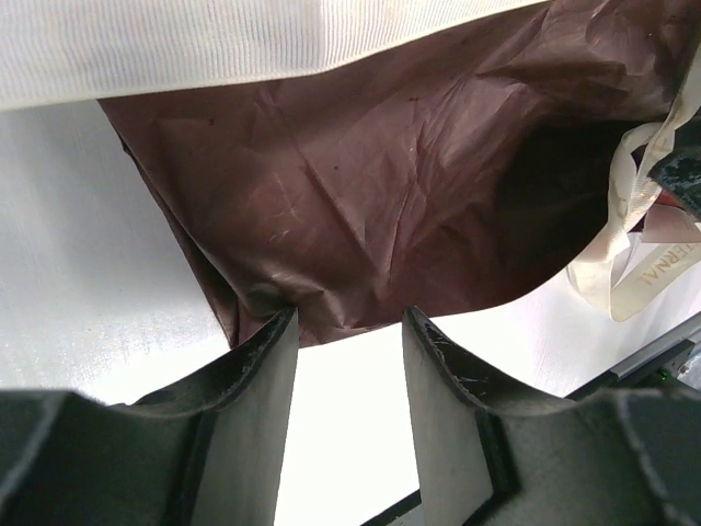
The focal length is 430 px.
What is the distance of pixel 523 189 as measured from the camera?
6.69 inches

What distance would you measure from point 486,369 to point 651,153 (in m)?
0.127

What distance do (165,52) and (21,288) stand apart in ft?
0.241

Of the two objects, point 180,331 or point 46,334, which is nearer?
point 46,334

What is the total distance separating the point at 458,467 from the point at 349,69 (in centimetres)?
9.8

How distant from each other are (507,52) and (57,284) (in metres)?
0.152

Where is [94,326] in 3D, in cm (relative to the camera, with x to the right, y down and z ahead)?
(-7.5, 1.7, 12.3)

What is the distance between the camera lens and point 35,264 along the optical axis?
0.355 feet

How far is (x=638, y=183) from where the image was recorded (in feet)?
0.537

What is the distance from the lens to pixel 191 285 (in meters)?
0.134

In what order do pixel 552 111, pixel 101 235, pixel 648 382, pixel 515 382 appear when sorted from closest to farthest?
pixel 515 382 < pixel 101 235 < pixel 552 111 < pixel 648 382

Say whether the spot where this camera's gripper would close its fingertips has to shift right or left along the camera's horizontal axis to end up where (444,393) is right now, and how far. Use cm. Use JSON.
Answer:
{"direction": "right", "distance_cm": 1.9}

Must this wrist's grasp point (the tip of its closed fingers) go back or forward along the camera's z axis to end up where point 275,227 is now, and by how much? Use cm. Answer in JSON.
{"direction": "back", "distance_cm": 2.5}

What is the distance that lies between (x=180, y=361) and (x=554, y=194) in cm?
15.5

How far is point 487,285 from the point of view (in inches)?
6.44

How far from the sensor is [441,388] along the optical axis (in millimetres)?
85

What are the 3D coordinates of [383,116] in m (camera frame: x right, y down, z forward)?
(0.009, -0.047, 0.133)

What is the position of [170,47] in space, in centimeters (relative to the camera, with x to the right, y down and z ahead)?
(-3.5, -4.2, 8.1)

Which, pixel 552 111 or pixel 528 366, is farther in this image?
pixel 528 366

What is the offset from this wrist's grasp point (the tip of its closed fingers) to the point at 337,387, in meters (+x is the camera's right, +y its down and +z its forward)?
(-0.006, 0.038, 0.046)

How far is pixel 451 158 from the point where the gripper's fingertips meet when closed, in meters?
0.067

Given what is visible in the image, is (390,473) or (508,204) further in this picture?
(390,473)

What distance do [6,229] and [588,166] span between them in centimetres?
19.5

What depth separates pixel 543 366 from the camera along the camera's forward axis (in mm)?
313

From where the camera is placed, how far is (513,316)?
0.833 ft

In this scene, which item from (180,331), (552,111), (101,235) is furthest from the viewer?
(552,111)

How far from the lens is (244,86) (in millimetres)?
104
